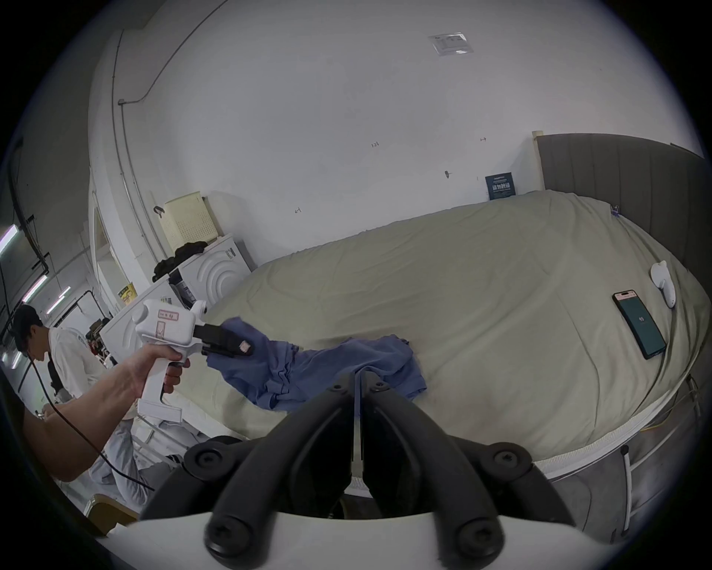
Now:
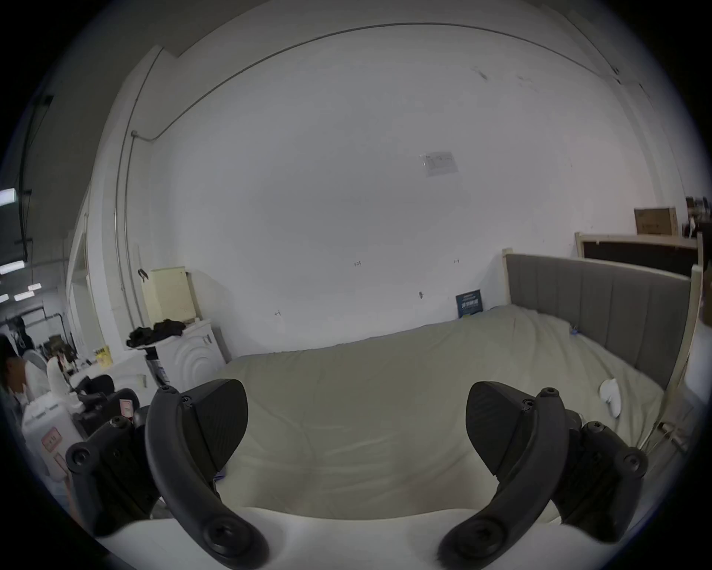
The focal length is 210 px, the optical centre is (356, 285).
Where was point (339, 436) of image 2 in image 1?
[357, 303]
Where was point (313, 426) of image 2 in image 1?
[329, 298]
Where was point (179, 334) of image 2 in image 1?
[201, 252]
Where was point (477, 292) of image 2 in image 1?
[509, 175]
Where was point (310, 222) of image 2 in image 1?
[319, 112]
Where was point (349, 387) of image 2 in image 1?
[371, 260]
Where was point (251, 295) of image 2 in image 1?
[268, 199]
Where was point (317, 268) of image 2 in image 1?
[332, 155]
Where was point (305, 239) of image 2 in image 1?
[315, 129]
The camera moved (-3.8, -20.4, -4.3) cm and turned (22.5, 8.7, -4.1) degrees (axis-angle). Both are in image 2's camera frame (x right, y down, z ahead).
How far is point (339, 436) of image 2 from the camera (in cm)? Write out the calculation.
In image 1: (357, 303)
Lens distortion: too large to triangulate
Depth ≈ 52.4 cm
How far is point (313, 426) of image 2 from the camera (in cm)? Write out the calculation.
In image 1: (329, 298)
Lens distortion: too large to triangulate
Depth ≈ 59.0 cm
